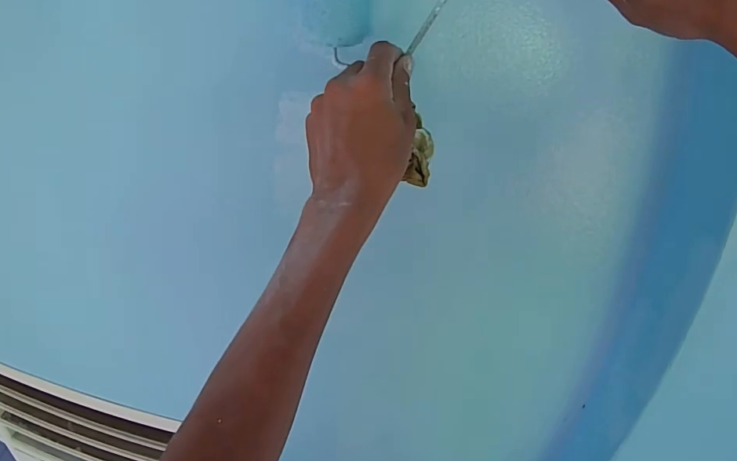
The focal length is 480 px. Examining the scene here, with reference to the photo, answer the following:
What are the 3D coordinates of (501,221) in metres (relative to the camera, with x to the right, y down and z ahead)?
(0.149, -0.009, 0.526)

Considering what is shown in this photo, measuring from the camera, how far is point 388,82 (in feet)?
1.124

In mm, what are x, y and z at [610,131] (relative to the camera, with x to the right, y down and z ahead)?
(253, -97, 449)

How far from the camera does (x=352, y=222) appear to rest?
0.324 metres

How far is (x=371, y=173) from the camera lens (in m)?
0.328

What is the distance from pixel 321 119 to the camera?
346mm

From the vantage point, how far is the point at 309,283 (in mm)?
308

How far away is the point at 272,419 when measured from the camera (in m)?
0.301

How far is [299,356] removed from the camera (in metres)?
0.314

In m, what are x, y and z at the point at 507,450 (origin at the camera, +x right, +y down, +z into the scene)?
(0.228, 0.359, 0.704)

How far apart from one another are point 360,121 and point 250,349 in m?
0.171

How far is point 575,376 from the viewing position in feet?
1.993

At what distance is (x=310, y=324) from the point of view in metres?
0.315
